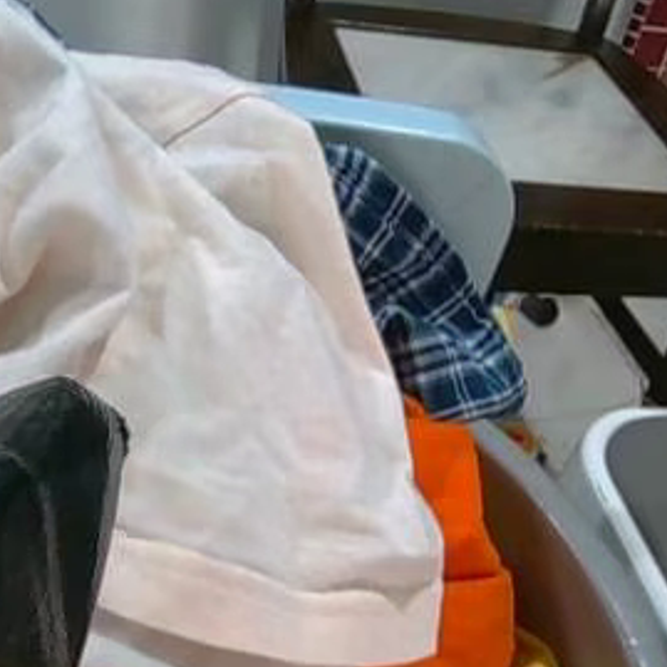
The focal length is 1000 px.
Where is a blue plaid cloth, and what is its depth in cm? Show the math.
Position in the image: (454, 363)
Edge pixels: (328, 147), (485, 417)
Span in the image = sqrt((485 - 328)^2 + (417 - 147)^2) = 312 px
Physical span ≈ 10.7 cm
Depth = focal length * physical span / span in the image = 1000 * 10.7 / 312 = 34.3 cm
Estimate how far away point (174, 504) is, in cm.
18.1
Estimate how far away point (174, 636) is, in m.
0.178
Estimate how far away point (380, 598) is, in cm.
20.8
